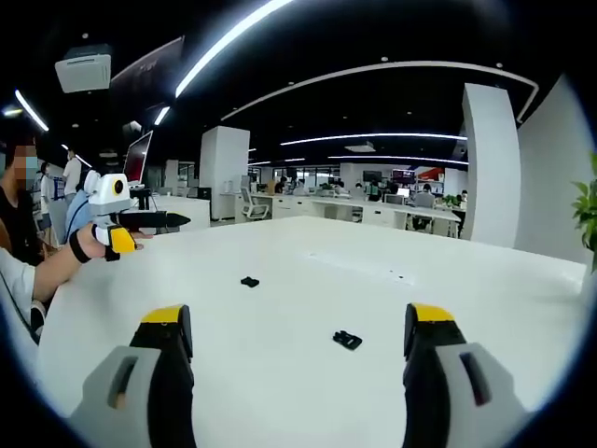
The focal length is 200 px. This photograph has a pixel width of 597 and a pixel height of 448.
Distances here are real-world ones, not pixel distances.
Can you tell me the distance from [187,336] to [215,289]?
0.795ft

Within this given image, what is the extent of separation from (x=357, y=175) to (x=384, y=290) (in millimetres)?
4907

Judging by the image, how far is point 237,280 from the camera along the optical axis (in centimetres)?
35.0

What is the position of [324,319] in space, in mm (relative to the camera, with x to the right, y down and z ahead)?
(36, 133, 246)

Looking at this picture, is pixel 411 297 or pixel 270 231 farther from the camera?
pixel 270 231

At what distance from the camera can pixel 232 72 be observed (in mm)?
2295

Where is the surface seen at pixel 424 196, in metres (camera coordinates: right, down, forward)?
(2.362, -0.485, 3.091)

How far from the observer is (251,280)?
35.1 centimetres

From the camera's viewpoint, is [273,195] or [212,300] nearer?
[212,300]

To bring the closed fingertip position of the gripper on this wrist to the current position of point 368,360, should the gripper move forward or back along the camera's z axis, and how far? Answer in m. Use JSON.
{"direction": "forward", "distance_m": 0.035}

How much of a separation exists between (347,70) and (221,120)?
3368 millimetres

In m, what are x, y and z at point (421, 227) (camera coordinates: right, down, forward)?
(2.543, 0.098, 3.490)

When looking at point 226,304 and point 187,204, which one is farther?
point 187,204

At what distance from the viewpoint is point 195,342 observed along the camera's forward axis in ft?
0.568

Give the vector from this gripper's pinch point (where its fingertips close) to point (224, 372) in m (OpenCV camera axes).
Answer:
(-0.082, 0.090, 0.011)

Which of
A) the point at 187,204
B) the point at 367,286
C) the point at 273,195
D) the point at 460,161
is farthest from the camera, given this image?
the point at 460,161

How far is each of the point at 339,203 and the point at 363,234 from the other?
6.246ft

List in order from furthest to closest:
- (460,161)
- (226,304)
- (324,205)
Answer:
1. (460,161)
2. (324,205)
3. (226,304)

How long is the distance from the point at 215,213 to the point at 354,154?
3.813m

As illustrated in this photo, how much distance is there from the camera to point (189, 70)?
1.830 metres

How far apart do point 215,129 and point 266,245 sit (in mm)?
4934

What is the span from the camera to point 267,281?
355mm

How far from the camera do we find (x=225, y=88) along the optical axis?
9.034 feet

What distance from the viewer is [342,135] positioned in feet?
15.125

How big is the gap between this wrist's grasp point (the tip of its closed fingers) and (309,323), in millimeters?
135

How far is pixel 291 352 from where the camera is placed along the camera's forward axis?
18.1 centimetres

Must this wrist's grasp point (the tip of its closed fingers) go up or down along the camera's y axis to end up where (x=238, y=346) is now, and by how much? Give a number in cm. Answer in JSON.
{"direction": "down", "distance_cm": 8.3}
